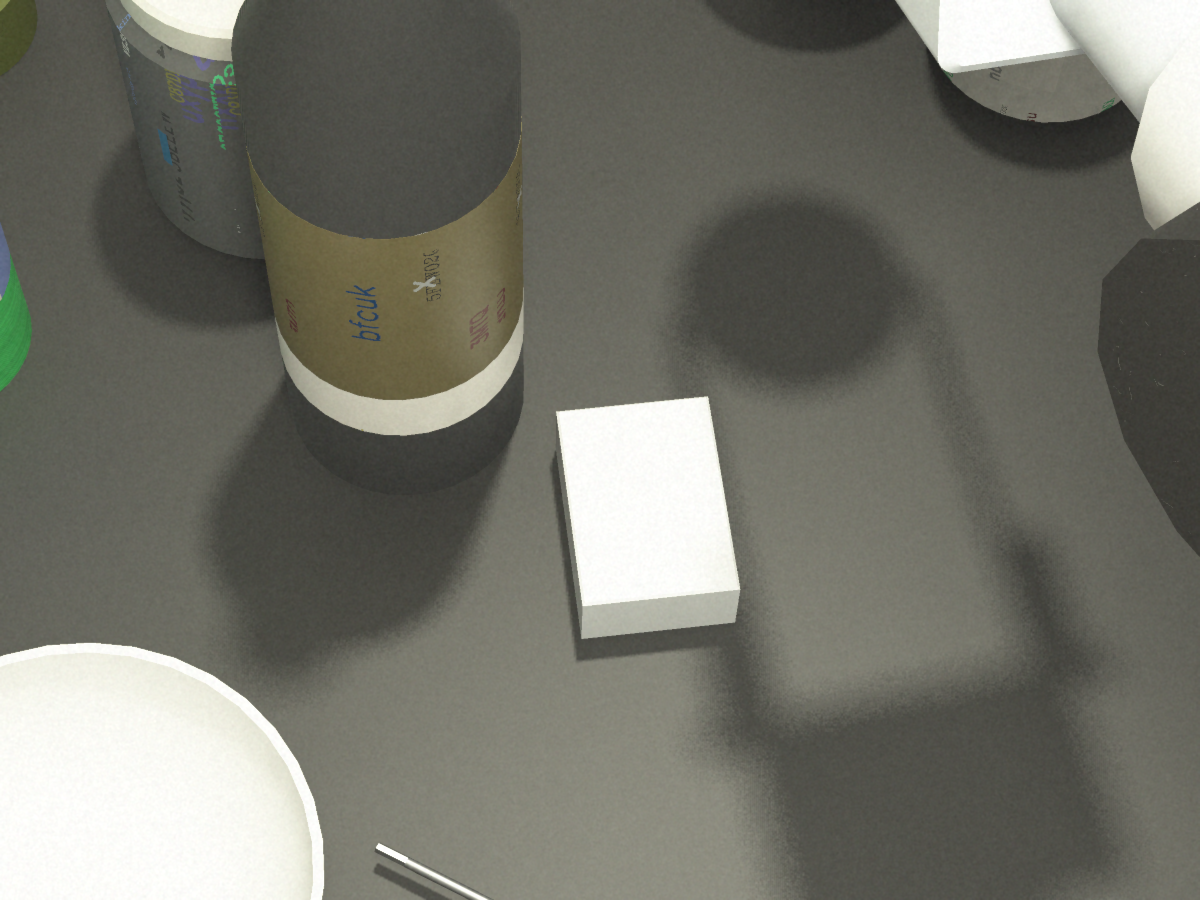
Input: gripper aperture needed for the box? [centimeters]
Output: 4.9 cm
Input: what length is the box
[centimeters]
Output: 7.1 cm
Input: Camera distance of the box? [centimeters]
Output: 80.9 cm
